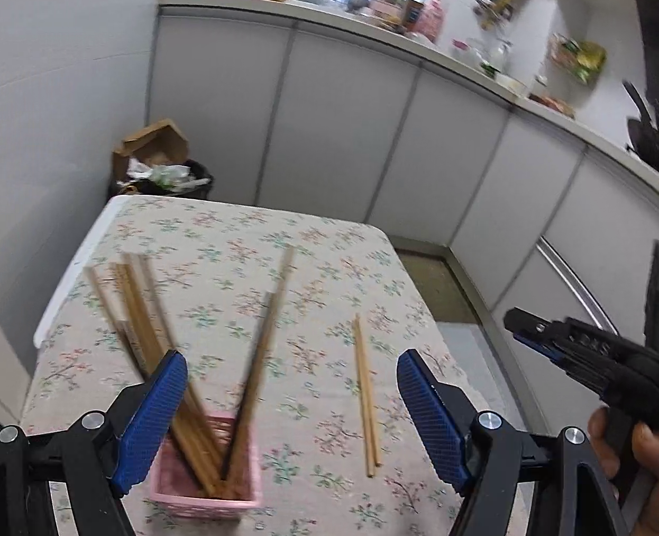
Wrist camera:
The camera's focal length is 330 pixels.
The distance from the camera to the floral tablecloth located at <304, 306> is 48 centimetres.
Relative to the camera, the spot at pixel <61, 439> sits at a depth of 5 centimetres.
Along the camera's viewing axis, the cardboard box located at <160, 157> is 79 centimetres out.
